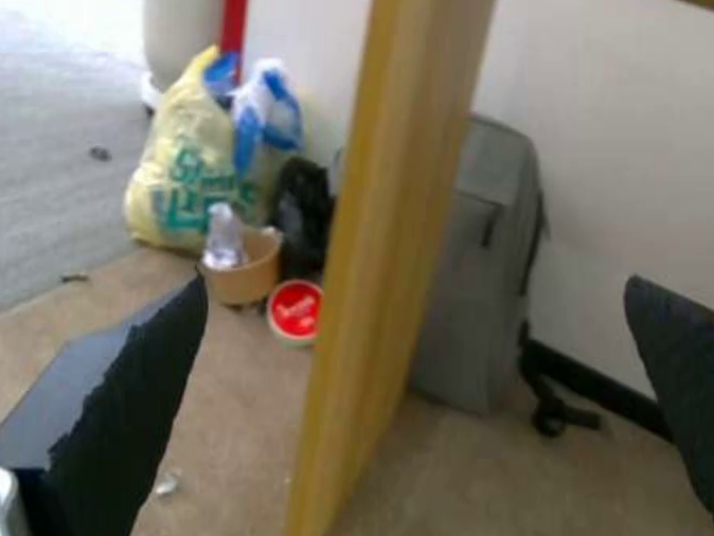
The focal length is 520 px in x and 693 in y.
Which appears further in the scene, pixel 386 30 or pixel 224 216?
pixel 224 216

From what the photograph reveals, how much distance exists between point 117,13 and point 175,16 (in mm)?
1679

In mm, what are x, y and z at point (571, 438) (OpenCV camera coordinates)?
(396, 235, 916)

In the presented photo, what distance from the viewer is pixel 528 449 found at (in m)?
0.861

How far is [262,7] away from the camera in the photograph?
113.8cm

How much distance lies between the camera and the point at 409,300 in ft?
2.329

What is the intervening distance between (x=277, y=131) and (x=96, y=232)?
412 mm

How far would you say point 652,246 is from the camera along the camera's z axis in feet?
3.074

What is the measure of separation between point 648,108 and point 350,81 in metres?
0.576

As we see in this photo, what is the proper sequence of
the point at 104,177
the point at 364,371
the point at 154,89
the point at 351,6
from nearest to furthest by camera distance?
the point at 364,371, the point at 351,6, the point at 104,177, the point at 154,89

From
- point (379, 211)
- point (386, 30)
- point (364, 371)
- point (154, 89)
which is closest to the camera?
point (386, 30)

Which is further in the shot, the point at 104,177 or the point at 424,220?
the point at 104,177

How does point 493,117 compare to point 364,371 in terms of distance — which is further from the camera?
point 493,117

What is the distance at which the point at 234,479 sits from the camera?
26.47 inches

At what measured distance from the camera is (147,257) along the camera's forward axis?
103.9 centimetres

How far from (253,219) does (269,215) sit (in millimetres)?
34

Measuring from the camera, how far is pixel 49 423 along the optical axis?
74mm

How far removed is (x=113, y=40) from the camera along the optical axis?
2365mm

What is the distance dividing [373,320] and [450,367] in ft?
1.160

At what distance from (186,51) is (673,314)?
5.084 ft

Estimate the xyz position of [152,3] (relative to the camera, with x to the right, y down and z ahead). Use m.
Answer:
(-0.571, -0.553, 1.471)

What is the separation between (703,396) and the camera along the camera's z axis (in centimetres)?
9.4

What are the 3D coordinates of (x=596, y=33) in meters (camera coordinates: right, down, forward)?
(0.430, -0.314, 0.907)
